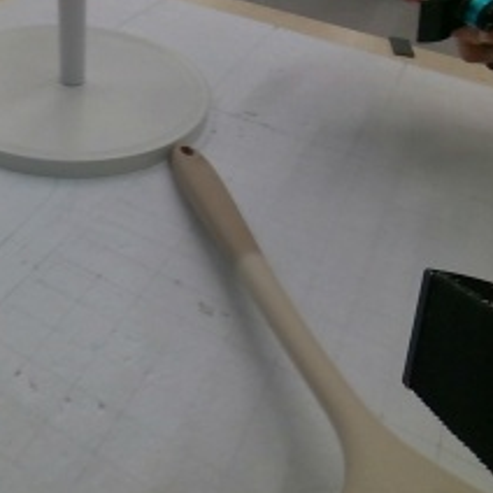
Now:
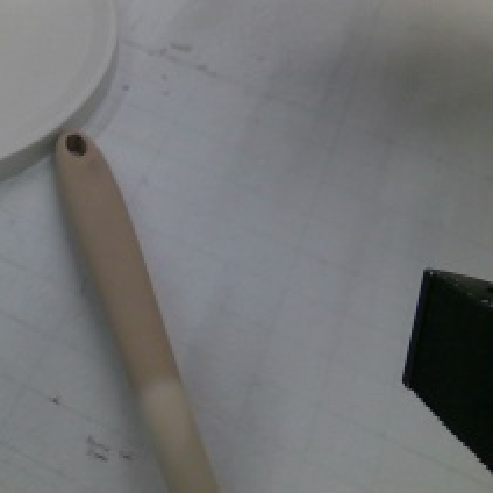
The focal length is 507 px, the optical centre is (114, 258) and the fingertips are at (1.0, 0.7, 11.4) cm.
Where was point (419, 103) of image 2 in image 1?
[420, 153]
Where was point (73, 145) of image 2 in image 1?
[184, 150]
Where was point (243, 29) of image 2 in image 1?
[292, 107]
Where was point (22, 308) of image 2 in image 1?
[153, 234]
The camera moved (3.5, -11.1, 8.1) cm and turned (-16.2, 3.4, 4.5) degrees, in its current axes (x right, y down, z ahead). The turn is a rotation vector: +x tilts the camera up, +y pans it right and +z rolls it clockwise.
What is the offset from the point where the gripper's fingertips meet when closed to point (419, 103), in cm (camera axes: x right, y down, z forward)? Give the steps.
Match in image 1: (420, 153)
Lens distortion: small
Without the rotation = (420, 153) rotated by (16.2, -3.4, -4.5) degrees = (396, -29)
Shift in y = -29 - 103 = -132 px
Pixels from centre = -29 - 258 = -287 px
Depth = (focal length * move down - pixels from centre * move ahead) / shift = (507 * (-11.1) - (-287) * 8.1) / (-132) = (-5627.7 - (-2324.7)) / (-132) = -3303 / (-132) = 25.0 cm
Right of the camera: about 15.2 cm
Down from the camera: about -7.8 cm
Offset = (right, down, depth) - fingertips = (15.2, -7.8, 25.0) - (1.0, 0.7, 11.4) = (14.2, -8.5, 13.6) cm
Between the fingers? no
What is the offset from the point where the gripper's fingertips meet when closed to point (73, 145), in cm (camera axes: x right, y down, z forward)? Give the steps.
Match in image 1: (184, 150)
Lens distortion: small
Without the rotation = (184, 150) rotated by (16.2, -3.4, -4.5) degrees = (144, -18)
Shift in y = -18 - 145 = -163 px
Pixels from centre = -18 - 258 = -276 px
Depth = (focal length * move down - pixels from centre * move ahead) / shift = (507 * (-11.1) - (-276) * 8.1) / (-163) = (-5627.7 - (-2235.6)) / (-163) = -3392.1 / (-163) = 20.8 cm
Right of the camera = (x - centre x) * depth / focal length = (73 - 114) * 20.8 / 507 = -1.7 cm
Down from the camera = (y - centre y) * depth / focal length = (145 - 258) * 20.8 / 507 = -4.6 cm
Offset = (right, down, depth) - fingertips = (-1.7, -4.6, 20.8) - (1.0, 0.7, 11.4) = (-2.7, -5.3, 9.4) cm
Between the fingers? no
